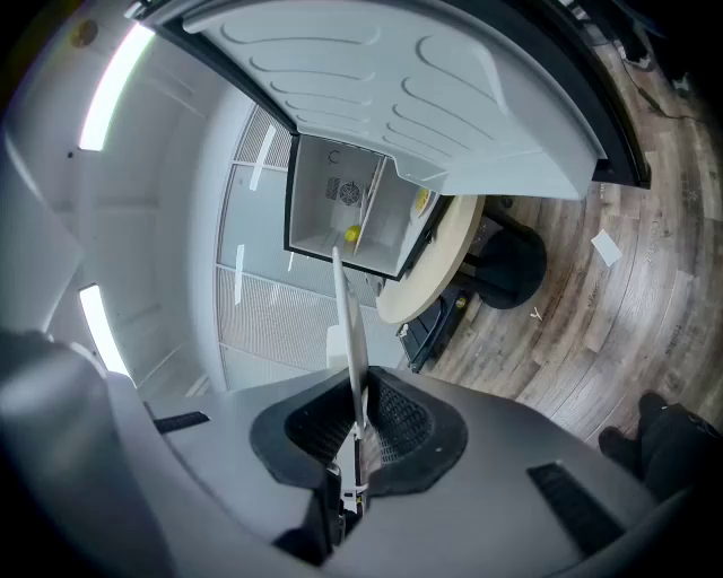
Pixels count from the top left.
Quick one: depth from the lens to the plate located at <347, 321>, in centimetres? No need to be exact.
9 centimetres.
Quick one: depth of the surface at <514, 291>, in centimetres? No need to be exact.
79 centimetres.
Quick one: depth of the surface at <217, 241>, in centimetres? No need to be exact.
149 centimetres.
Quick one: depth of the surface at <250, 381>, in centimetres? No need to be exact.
207 centimetres.
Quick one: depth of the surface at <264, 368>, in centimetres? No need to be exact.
200 centimetres.
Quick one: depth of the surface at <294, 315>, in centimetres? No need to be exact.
177 centimetres.
